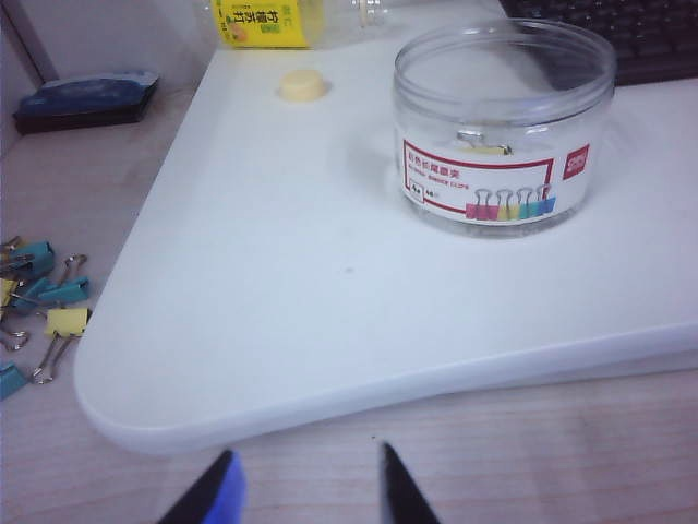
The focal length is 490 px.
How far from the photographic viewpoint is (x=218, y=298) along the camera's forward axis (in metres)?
0.22

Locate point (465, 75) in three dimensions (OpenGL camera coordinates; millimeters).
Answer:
(51, 89, -235)

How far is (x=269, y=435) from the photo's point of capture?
0.768ft

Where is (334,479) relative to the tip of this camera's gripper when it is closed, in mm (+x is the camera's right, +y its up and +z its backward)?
(-1, -56, -120)

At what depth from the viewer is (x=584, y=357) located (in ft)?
0.63

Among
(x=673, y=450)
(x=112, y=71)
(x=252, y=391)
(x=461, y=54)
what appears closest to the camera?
(x=252, y=391)

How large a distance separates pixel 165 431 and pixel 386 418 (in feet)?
0.33

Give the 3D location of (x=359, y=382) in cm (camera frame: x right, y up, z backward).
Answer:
(0.0, -4.5, -18.6)

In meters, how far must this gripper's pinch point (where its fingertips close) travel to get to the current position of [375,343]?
0.10

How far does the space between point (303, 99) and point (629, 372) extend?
0.27 meters

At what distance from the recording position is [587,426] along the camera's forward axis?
220 millimetres

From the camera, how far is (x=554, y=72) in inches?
8.89

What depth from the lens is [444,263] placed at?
223 mm

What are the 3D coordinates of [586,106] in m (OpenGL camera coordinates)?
(0.087, 0.060, -0.189)

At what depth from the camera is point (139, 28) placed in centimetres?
53.5

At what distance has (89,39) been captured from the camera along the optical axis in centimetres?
54.4

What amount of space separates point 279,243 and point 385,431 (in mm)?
103

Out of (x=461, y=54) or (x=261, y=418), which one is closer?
(x=261, y=418)

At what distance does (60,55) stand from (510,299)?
22.90 inches

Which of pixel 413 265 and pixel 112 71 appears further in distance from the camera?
pixel 112 71

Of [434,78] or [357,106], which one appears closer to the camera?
[434,78]

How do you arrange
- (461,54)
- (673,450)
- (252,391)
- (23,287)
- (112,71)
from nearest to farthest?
(252,391), (673,450), (461,54), (23,287), (112,71)

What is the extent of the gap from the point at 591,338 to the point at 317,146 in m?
0.20

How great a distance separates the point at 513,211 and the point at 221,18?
0.36 m

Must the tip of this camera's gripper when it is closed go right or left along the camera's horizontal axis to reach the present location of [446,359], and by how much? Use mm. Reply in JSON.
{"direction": "right", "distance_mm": 43}

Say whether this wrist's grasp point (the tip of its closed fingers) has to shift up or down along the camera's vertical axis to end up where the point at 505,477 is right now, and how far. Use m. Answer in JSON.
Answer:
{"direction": "down", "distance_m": 0.052}

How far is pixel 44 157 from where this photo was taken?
0.46 metres
